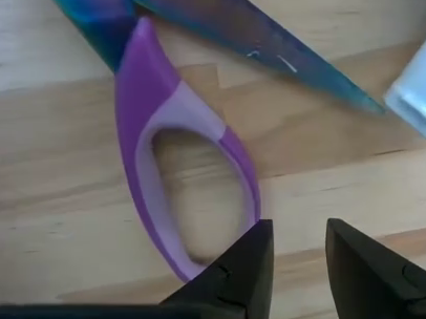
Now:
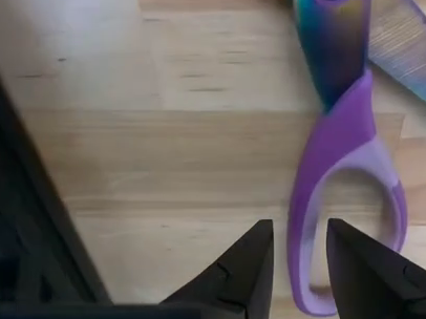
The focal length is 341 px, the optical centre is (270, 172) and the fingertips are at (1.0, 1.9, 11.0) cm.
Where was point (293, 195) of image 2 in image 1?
[125, 167]
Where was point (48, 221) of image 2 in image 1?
out of view
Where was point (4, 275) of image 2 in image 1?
out of view
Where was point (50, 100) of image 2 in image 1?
out of view
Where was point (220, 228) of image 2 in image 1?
[78, 217]
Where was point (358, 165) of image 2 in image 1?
[173, 123]
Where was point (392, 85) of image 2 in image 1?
[187, 32]
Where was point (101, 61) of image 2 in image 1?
out of view
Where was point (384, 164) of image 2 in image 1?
[201, 117]
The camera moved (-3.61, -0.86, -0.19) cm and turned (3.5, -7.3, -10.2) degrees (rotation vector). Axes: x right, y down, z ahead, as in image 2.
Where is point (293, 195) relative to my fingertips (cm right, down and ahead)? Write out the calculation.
In image 1: (125, 167)
Lens distortion: small
Corrected for the turn = (125, 167) rotated by (-3.5, 7.3, 10.2) degrees = (175, 167)
Disparity in x = 175 - 293 = -118 px
Pixels from centre = 175 - 270 = -95 px
Depth = (focal length * move right - pixels from centre * move ahead) / disparity = (341 * (-3.61) - (-95) * (-0.19)) / (-118) = (-1231.01 - 18.05) / (-118) = -1249.06 / (-118) = 10.6 cm
Right of the camera = (x - centre x) * depth / focal length = (293 - 270) * 10.6 / 341 = 0.7 cm
Down from the camera = (y - centre y) * depth / focal length = (195 - 172) * 10.6 / 341 = 0.7 cm
Offset = (right, down, depth) - fingertips = (0.7, 0.7, 10.6) - (1.0, 1.9, 11.0) = (-0.3, -1.2, -0.4) cm
Between the fingers? maybe
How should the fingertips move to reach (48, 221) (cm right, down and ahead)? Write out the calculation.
In image 1: out of view, so can't triangulate
Depth ~ 11.9 cm
Right of the camera = (x - centre x) * depth / focal length = (48 - 270) * 11.9 / 341 = -7.7 cm
Down from the camera = (y - centre y) * depth / focal length = (221 - 172) * 11.9 / 341 = 1.7 cm
Offset = (right, down, depth) - fingertips = (-7.7, 1.7, 11.9) - (1.0, 1.9, 11.0) = (-8.7, -0.2, 0.9) cm
Between the fingers? no
